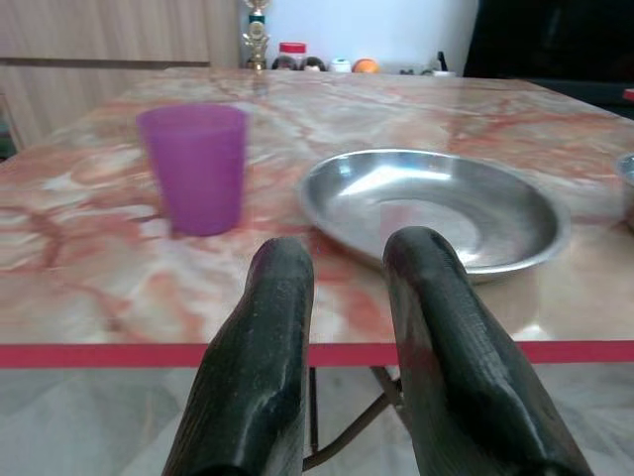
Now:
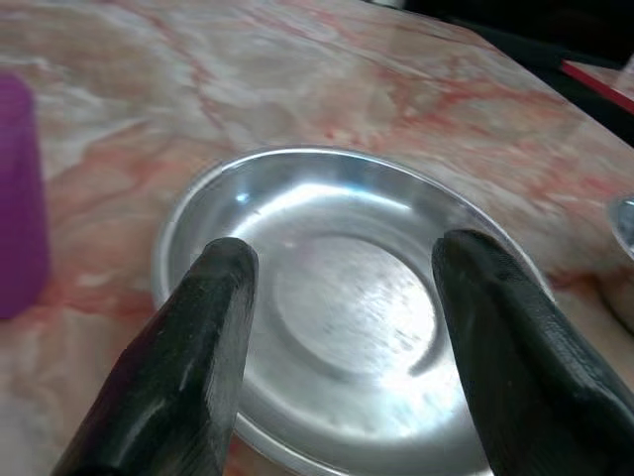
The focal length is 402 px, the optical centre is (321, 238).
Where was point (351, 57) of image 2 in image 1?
[413, 109]
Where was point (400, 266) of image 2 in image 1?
[452, 211]
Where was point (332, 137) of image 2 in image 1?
hidden
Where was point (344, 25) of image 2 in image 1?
[406, 92]
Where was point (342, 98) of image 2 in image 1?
[407, 133]
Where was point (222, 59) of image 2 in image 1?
[317, 120]
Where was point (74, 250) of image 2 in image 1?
[249, 208]
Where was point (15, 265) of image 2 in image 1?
[232, 196]
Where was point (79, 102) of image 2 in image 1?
hidden
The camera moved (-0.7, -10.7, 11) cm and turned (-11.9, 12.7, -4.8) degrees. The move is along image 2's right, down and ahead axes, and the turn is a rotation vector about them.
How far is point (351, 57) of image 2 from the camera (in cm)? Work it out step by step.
Same point in image 1: (413, 109)
Lens distortion: small
Without the rotation = (413, 109) rotated by (11.9, -12.7, 4.8) degrees = (341, 20)
Parallax in y = 20 - 57 = -37 px
Pixels from centre = 20 - 238 = -218 px
Depth = (focal length * move down - pixels from centre * move ahead) / parallax = (402 * (-10.7) - (-218) * 11) / (-37) = (-4301.4 - (-2398)) / (-37) = -1903.4 / (-37) = 51.4 cm
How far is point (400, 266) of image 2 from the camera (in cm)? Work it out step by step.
Same point in image 1: (452, 211)
Lens distortion: small
Without the rotation = (452, 211) rotated by (11.9, -12.7, 4.8) degrees = (366, 135)
Parallax in y = 135 - 266 = -131 px
Pixels from centre = 135 - 238 = -103 px
Depth = (focal length * move down - pixels from centre * move ahead) / parallax = (402 * (-10.7) - (-103) * 11) / (-131) = (-4301.4 - (-1133)) / (-131) = -3168.4 / (-131) = 24.2 cm
